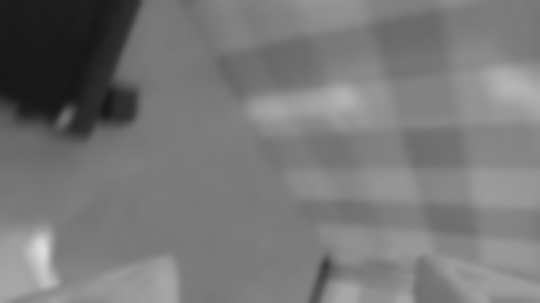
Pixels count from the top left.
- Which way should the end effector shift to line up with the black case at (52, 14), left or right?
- left
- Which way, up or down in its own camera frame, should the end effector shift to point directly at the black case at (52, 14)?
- up
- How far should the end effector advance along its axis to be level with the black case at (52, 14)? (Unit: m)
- approximately 0.267 metres
